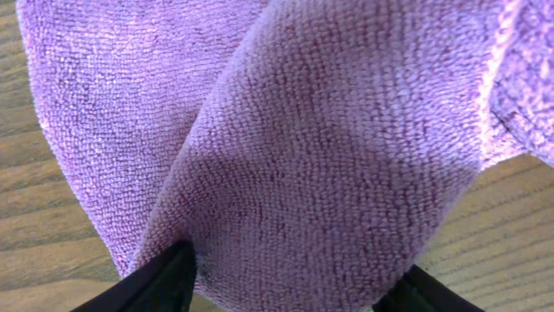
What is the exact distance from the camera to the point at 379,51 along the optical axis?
73mm

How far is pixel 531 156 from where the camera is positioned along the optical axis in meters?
0.103

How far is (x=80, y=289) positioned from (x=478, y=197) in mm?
156

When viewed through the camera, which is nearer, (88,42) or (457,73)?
(457,73)

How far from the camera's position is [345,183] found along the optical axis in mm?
80

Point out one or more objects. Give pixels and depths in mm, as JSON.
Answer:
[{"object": "cloth", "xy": [329, 148], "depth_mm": 80}]

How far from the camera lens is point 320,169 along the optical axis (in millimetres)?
81

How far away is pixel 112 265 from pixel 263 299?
0.064 m

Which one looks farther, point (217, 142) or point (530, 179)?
point (530, 179)

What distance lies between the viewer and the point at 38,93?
3.72 inches

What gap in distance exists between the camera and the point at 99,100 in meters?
0.096

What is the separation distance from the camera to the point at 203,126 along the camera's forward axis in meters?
0.084

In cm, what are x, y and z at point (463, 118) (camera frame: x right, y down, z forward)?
(4.9, -1.0, 7.5)

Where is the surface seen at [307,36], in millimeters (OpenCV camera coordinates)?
(8, -32, 75)

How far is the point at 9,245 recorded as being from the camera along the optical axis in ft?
0.363

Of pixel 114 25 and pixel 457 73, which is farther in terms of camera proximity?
pixel 114 25
